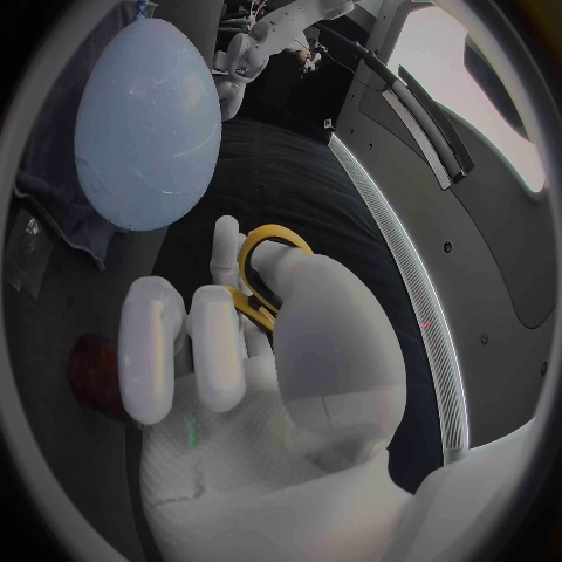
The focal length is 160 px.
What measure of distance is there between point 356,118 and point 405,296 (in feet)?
6.88

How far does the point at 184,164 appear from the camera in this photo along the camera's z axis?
11.0 centimetres

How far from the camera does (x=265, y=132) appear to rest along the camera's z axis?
181.6cm

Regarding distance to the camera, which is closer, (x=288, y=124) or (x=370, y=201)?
(x=370, y=201)

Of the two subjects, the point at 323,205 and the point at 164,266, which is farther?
the point at 323,205

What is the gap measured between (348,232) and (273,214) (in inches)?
26.22

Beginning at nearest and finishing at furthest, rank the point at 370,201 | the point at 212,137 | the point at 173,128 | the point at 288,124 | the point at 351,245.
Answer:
the point at 173,128 → the point at 212,137 → the point at 351,245 → the point at 370,201 → the point at 288,124

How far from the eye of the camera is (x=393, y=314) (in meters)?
0.98

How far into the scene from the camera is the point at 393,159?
4.020ft

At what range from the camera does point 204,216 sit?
2.650 ft

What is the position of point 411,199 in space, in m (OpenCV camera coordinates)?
(1.269, -0.611, 1.092)

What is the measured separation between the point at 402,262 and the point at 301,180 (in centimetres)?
114.5

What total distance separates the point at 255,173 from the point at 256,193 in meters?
0.25

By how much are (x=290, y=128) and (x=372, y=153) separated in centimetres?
143.7

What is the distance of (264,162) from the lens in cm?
131.7

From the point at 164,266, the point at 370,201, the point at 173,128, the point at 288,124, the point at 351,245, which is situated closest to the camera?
the point at 173,128

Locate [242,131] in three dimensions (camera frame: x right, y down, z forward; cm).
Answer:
(-42.9, -150.7, 163.5)

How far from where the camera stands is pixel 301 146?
1891 mm

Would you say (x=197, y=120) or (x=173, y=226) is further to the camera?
(x=173, y=226)

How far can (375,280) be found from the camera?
1.07m

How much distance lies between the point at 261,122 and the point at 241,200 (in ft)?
6.58

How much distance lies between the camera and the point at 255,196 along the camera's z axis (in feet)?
3.34

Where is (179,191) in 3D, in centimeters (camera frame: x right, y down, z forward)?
(-9.2, -6.8, 12.4)
